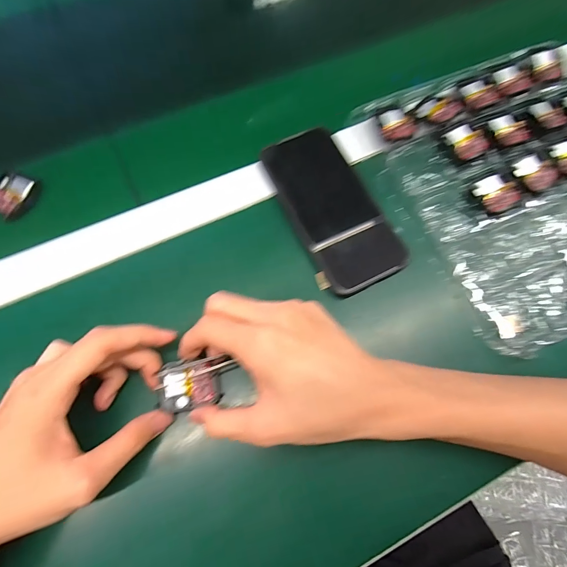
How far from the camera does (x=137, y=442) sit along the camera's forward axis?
226mm

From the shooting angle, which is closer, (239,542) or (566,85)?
(239,542)

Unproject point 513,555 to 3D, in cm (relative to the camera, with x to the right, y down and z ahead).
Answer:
(58.3, 69.2, 79.9)

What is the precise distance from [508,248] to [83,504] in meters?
0.387

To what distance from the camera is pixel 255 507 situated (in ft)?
0.826

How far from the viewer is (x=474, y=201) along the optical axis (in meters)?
0.328

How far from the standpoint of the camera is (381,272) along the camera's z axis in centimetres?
29.1

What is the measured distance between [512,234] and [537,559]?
0.978 metres

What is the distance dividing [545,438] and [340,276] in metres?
0.180

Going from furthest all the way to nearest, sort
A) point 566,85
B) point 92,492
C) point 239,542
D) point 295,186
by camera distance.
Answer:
point 566,85
point 295,186
point 239,542
point 92,492

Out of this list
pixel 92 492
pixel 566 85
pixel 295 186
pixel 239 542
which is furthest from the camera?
pixel 566 85

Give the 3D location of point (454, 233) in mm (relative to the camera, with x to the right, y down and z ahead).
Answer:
(156, -44, 313)

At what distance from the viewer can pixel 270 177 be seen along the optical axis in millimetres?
326

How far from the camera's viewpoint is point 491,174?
333mm

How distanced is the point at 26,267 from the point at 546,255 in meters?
0.468

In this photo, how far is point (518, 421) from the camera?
21.6cm

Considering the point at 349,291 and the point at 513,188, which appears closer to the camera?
the point at 349,291

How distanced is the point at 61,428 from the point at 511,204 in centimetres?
40.0

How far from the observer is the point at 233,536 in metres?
0.240

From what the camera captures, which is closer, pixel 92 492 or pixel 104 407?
pixel 92 492

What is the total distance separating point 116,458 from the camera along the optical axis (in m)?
0.211

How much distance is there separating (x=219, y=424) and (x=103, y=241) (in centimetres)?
19.9

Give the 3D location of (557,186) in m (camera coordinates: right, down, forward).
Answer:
(0.266, -0.093, 0.335)
